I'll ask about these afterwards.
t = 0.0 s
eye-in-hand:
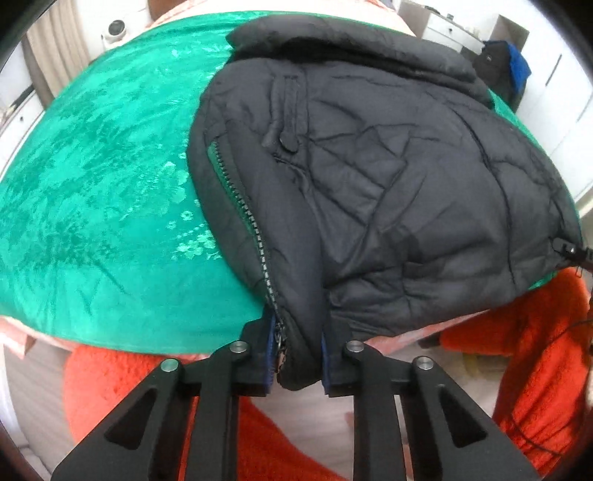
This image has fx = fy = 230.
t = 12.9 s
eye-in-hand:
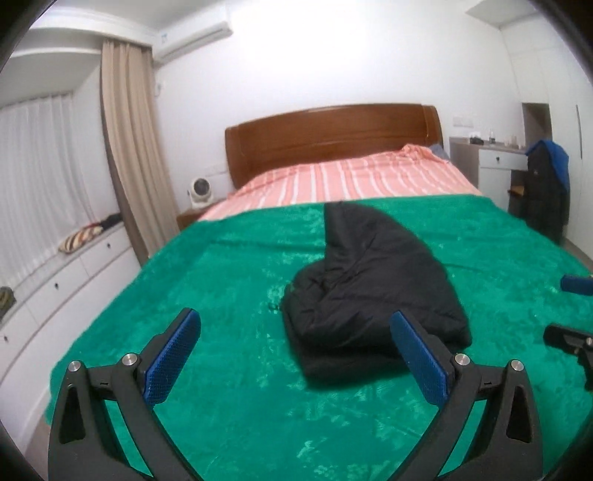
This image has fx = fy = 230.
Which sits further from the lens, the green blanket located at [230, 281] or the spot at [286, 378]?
the green blanket located at [230, 281]
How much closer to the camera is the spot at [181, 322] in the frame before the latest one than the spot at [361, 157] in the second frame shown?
1.739 m
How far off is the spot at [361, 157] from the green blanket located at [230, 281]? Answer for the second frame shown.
1.698 m
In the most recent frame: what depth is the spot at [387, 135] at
1.793 m
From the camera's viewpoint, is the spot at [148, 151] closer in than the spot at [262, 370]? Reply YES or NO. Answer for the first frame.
NO
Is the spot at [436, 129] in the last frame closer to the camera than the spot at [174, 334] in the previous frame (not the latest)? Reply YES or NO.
NO
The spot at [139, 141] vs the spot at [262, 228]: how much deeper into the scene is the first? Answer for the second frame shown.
0.856 m
